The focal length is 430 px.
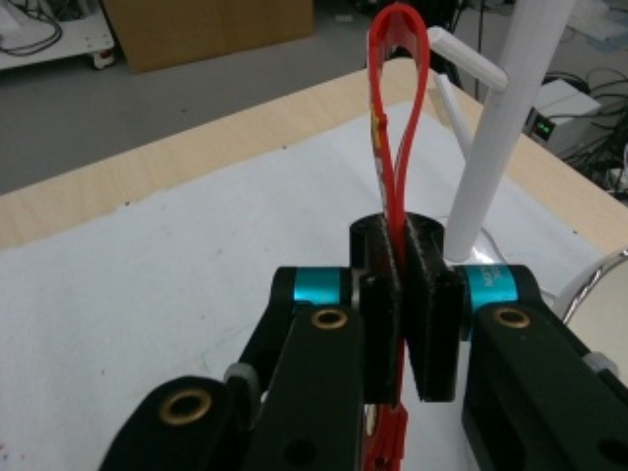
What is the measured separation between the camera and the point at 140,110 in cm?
144.8

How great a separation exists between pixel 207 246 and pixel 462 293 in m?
0.241

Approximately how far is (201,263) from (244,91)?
1.340 m

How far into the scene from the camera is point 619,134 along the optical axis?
1.165 metres

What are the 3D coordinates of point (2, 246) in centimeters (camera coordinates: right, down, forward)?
(-22.2, 0.8, 32.3)

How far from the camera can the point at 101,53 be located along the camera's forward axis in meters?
1.573

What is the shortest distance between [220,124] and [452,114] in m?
0.246

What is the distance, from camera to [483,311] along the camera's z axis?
0.070 meters

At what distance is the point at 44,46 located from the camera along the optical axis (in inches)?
61.31

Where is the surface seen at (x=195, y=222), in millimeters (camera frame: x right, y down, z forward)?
(-83, -9, 310)

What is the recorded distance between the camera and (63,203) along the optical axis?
349 millimetres

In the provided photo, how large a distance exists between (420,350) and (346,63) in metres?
1.680

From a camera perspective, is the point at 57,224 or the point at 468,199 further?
the point at 57,224

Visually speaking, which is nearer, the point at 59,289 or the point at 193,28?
the point at 59,289

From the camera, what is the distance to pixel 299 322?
0.231 ft

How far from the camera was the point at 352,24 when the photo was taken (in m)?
1.814

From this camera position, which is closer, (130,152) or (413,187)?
(413,187)
